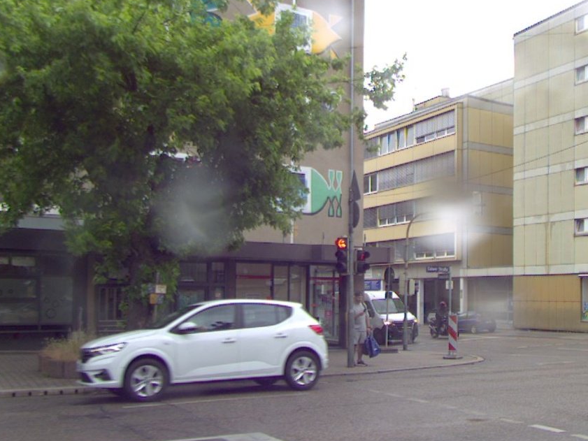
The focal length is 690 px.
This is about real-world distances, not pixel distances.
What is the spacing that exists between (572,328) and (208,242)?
30236 millimetres

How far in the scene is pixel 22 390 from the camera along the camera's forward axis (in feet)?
38.3

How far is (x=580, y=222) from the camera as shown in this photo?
134ft

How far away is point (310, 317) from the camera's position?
11681 mm

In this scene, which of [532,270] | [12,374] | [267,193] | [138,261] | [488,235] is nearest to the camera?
[12,374]

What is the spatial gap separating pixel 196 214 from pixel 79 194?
7.81ft

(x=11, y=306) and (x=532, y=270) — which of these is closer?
(x=11, y=306)

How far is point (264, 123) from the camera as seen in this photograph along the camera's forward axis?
1400 centimetres

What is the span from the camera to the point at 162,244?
14.5 meters

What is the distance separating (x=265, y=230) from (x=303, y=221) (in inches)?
63.3

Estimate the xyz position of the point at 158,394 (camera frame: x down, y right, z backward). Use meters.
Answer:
(2.53, -2.05, -10.38)

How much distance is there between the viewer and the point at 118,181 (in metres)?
14.1

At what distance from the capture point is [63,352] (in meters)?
13.4

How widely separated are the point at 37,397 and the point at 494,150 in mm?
46670

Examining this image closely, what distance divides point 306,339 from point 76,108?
5.89m

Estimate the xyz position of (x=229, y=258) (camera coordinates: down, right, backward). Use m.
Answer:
(1.25, -2.16, -23.59)

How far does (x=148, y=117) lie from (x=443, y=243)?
42089 mm

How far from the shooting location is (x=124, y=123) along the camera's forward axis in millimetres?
14040

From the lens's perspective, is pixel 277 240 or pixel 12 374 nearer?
pixel 12 374

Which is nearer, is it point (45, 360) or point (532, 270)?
point (45, 360)

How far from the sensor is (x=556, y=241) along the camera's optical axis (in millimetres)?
42310

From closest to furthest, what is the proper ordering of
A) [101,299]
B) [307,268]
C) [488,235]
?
[101,299], [307,268], [488,235]

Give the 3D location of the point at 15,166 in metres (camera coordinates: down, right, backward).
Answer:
(-1.06, -5.84, -15.01)
